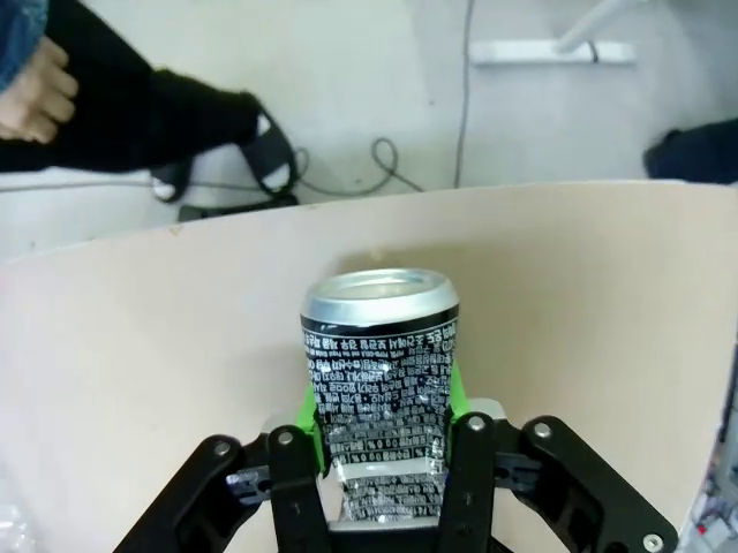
Question: Check the photo: how much farther is the dark can located at (377, 392) than the surface at (611, 504)? [inches] Number only.
Answer: 1.7

Question: Check the photo: how much farther is the surface at (264, 37) than the surface at (268, 221)? [inches] Number only.
Answer: 30.2

Question: Check the photo: how much farther is the surface at (687, 486) than the surface at (400, 400)? [inches] Number only.
Answer: 2.3

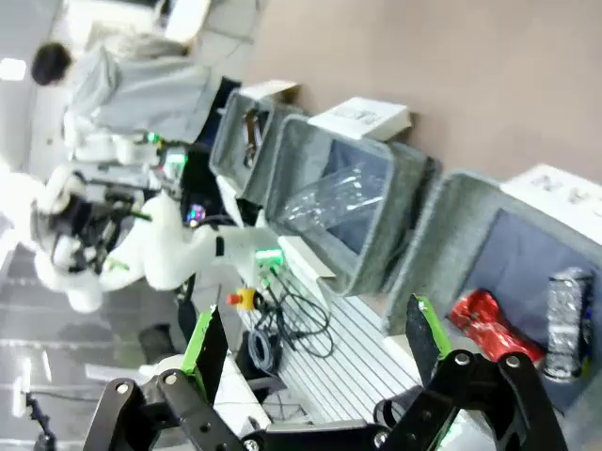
Question: Check the photo: how much farther is the surface at (105, 337) than the dark can located at (569, 311)? [inches] Number only.
Answer: 106.3

Question: Check the photo: how much farther is the surface at (48, 113) than the red can located at (494, 324)? [inches] Number only.
Answer: 131.9

Question: Check the photo: how much farther is the surface at (345, 315) than the surface at (411, 157)? [inches] Number only.
Answer: 14.4

